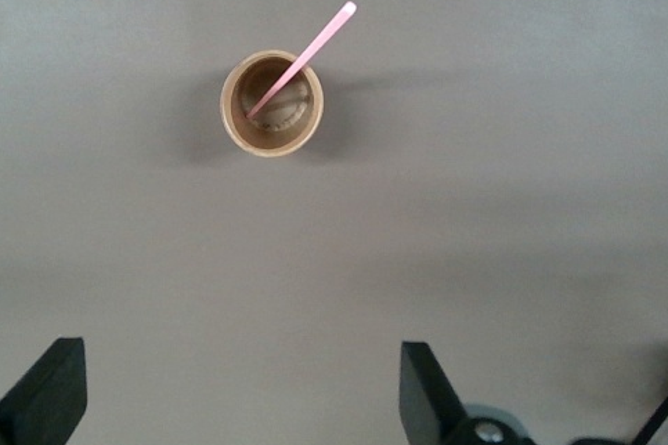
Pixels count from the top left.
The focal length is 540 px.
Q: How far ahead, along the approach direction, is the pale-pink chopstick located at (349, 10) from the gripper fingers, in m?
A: 0.196
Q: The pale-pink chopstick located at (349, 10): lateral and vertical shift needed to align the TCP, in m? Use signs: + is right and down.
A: 0.055, -0.133
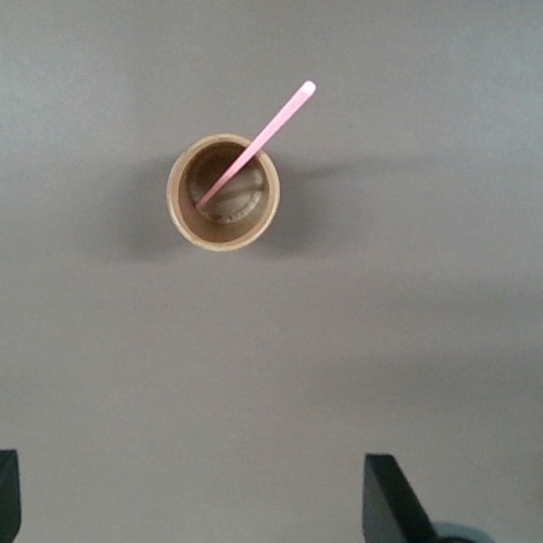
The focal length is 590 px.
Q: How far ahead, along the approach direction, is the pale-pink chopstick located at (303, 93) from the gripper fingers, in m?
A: 0.194
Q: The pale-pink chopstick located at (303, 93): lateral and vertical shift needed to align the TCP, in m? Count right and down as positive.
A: 0.052, -0.132
